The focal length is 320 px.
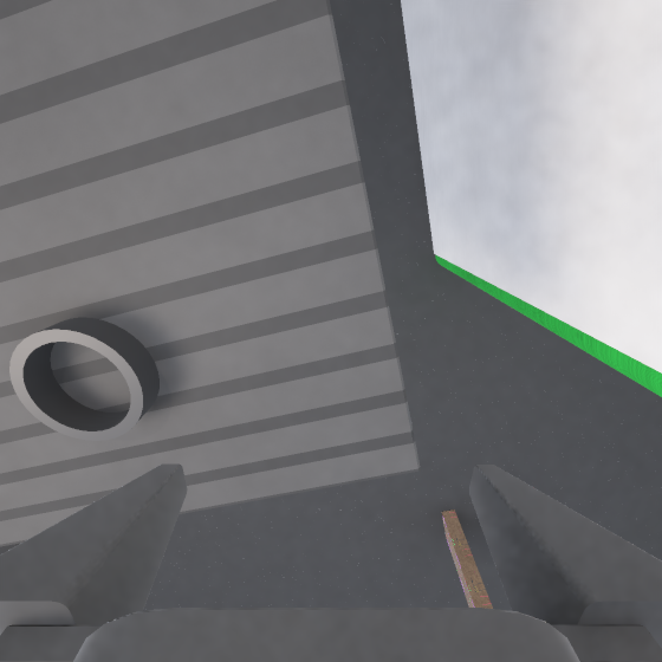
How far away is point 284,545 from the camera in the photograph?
1.703m

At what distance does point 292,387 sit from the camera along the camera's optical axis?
0.260 meters

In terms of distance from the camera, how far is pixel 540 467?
4.876 feet

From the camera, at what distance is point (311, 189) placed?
0.205 metres

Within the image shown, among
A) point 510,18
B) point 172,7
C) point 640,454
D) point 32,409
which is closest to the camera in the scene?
point 172,7

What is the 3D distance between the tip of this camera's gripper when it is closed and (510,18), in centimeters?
65.1

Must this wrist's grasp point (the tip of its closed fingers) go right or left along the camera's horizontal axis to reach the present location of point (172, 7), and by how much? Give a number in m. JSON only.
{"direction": "left", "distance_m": 0.084}

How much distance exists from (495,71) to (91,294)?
2.138ft

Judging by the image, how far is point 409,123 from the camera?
3.232ft

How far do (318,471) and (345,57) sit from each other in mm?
1114

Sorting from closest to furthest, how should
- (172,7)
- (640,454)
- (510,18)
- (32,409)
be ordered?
(172,7), (32,409), (510,18), (640,454)

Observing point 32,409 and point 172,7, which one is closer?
point 172,7

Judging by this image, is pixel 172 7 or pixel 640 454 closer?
pixel 172 7

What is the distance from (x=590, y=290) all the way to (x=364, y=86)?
0.887 meters

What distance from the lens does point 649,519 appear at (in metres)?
1.604

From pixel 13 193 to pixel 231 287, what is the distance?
14.7cm

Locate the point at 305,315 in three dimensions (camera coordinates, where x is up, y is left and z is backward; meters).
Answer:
(0.012, 0.019, -0.237)

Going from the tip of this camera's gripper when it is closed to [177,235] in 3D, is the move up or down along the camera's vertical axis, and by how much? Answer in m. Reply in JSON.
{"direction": "up", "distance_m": 0.113}

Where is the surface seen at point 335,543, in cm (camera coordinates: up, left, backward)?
(-111.6, -2.2, -169.2)

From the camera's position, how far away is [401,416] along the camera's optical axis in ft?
0.885

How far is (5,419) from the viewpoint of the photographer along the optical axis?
0.901ft

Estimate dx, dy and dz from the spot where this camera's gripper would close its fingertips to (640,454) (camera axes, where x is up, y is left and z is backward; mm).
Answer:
(-508, -1396, -1344)

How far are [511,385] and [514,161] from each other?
3.436 ft

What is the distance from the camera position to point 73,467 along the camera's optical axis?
0.965 feet

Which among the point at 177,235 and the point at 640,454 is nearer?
the point at 177,235

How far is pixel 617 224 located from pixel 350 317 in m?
0.342

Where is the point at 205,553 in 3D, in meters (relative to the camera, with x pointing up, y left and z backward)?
(-1.200, 0.678, -1.733)
